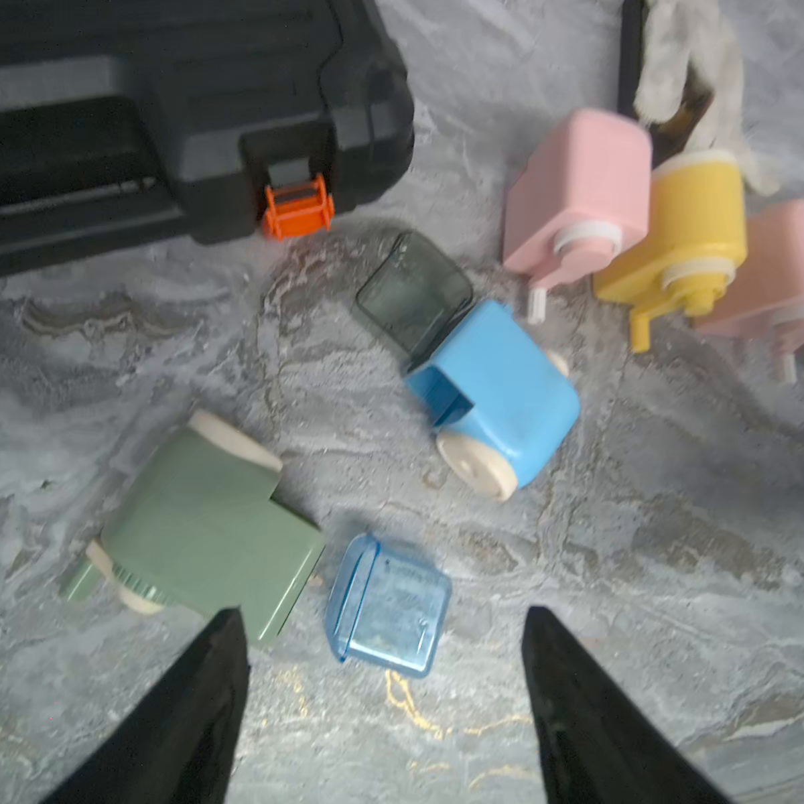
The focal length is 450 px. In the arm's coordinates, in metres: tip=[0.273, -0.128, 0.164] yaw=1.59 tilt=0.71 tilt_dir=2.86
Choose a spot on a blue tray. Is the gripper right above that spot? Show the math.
Blue tray: at (386, 605)
Going straight down, the gripper lands at: (327, 556)
Offset right in the picture ≈ 0.033 m
Offset up in the picture ≈ -0.027 m
Picture right, in the arm's axes = (cos(yaw), sin(yaw)) = (cos(1.59), sin(1.59)) = (-0.019, 1.000)
Picture up, in the arm's axes = (-sin(yaw), cos(yaw)) = (-1.000, -0.019)
Move = offset right × picture right + offset up × picture up = 0.033 × (-0.019, 1.000) + (-0.027) × (-1.000, -0.019) = (0.026, 0.034) m
Goal = tip + move = (0.273, -0.128) + (0.026, 0.034) = (0.299, -0.094) m
Length of the move = √(0.026² + 0.034²) = 0.043 m
Lined up (within 0.02 m)? 0.043 ≥ 0.02, so no
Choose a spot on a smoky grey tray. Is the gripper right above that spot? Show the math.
Smoky grey tray: at (414, 293)
Going straight down, the gripper lands at: (327, 556)
Offset right in the picture ≈ 0.058 m
Offset up in the picture ≈ 0.138 m
Picture right, in the arm's axes = (cos(yaw), sin(yaw)) = (cos(1.59), sin(1.59)) = (-0.019, 1.000)
Picture up, in the arm's axes = (-sin(yaw), cos(yaw)) = (-1.000, -0.019)
Move = offset right × picture right + offset up × picture up = 0.058 × (-0.019, 1.000) + 0.138 × (-1.000, -0.019) = (-0.139, 0.055) m
Goal = tip + move = (0.273, -0.128) + (-0.139, 0.055) = (0.134, -0.073) m
Length of the move = √((-0.139)² + 0.055²) = 0.149 m
Lined up (within 0.02 m)? 0.149 ≥ 0.02, so no
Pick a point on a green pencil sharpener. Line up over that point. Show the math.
Green pencil sharpener: at (205, 536)
Going straight down, the gripper lands at: (327, 556)
Offset right in the picture ≈ -0.050 m
Offset up in the picture ≈ 0.009 m
Picture right, in the arm's axes = (cos(yaw), sin(yaw)) = (cos(1.59), sin(1.59)) = (-0.019, 1.000)
Picture up, in the arm's axes = (-sin(yaw), cos(yaw)) = (-1.000, -0.019)
Move = offset right × picture right + offset up × picture up = -0.050 × (-0.019, 1.000) + 0.009 × (-1.000, -0.019) = (-0.008, -0.050) m
Goal = tip + move = (0.273, -0.128) + (-0.008, -0.050) = (0.265, -0.178) m
Length of the move = √((-0.008)² + (-0.050)²) = 0.051 m
Lined up before the move (within 0.02 m)? 0.051 ≥ 0.02, so no
